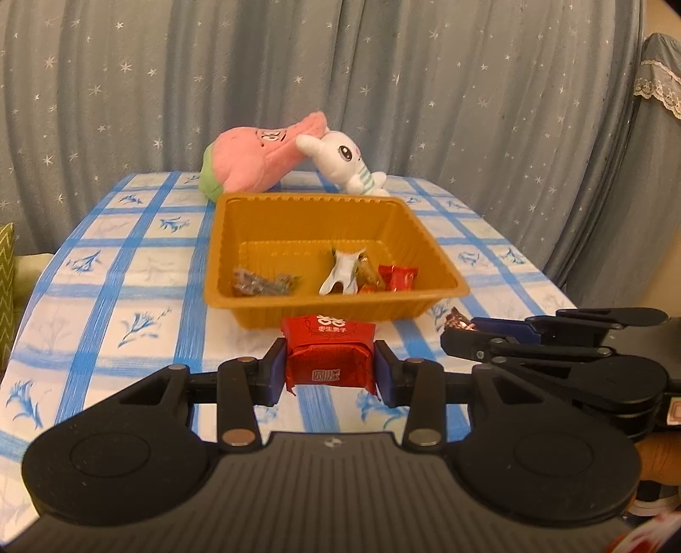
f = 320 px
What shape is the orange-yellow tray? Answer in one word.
Rectangular

the pink plush near x=256, y=158 vs the worktop near x=141, y=272, which is further away
Return JSON.
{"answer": "pink plush"}

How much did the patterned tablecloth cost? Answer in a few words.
Can't tell from the photo.

In this picture, how far from the camera is the grey-blue curtain near x=426, y=85? [centimetres] Return JSON.
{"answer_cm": 72.1}

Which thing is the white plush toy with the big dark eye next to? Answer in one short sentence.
It is next to the pink plush toy.

How far does the white rabbit near x=345, y=164 lie from the point of view of this shot? [centimetres] Return JSON.
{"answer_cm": 50.0}

